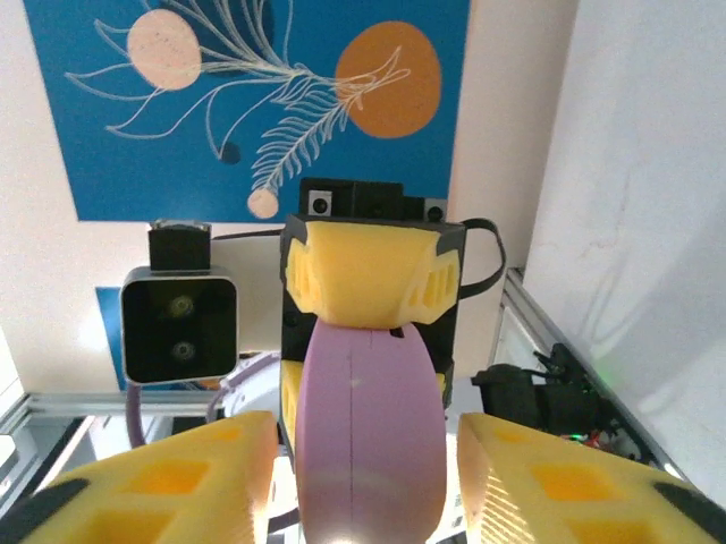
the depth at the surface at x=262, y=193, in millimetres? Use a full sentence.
From the viewpoint of this photo, the surface at x=262, y=193 is 725 millimetres away.
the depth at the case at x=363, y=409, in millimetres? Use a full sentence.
From the viewpoint of this photo, the case at x=363, y=409 is 78 millimetres away.
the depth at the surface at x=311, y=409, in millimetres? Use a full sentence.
From the viewpoint of this photo, the surface at x=311, y=409 is 78 millimetres away.
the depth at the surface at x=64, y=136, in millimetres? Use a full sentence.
From the viewpoint of this photo, the surface at x=64, y=136 is 675 millimetres away.
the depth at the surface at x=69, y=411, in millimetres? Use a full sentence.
From the viewpoint of this photo, the surface at x=69, y=411 is 871 millimetres away.
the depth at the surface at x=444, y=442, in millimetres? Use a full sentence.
From the viewpoint of this photo, the surface at x=444, y=442 is 76 millimetres away.
